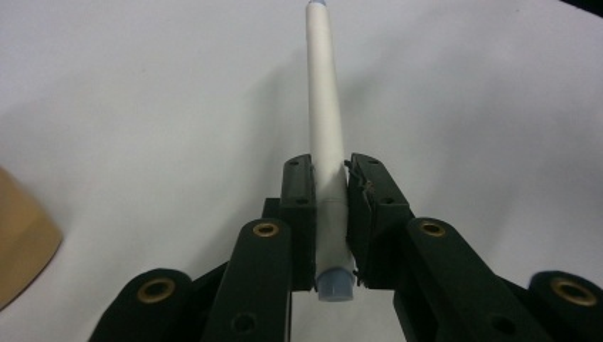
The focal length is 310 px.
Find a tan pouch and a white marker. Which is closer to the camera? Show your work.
Tan pouch: at (30, 234), depth: about 12.4 cm
White marker: at (333, 255), depth: about 8.2 cm
Compare the depths: 8.2 < 12.4
Closer: white marker
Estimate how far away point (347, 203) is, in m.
0.09
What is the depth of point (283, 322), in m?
0.05
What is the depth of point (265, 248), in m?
0.06
